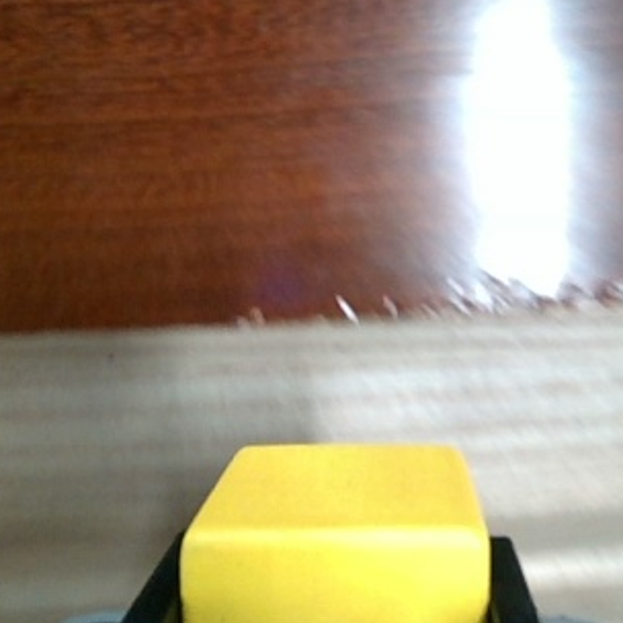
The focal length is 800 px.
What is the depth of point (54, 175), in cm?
17.7
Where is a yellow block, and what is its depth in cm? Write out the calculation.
Position in the image: (337, 558)
Edges: (183, 611), (484, 611)
Size in the image = 484 - 183 = 301 px
Real size ~ 4.9 cm
Depth = focal length * real size / size in the image = 800 * 4.9 / 301 = 13.0 cm
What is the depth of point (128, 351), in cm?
26.4
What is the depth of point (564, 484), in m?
0.29
